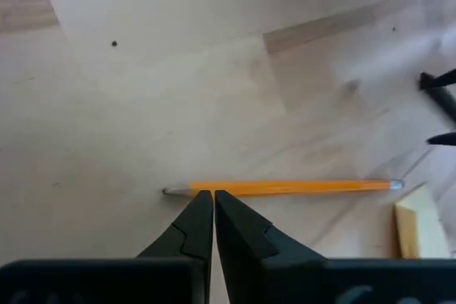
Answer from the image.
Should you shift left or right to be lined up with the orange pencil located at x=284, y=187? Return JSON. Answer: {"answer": "right"}
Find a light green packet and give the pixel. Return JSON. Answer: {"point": null}
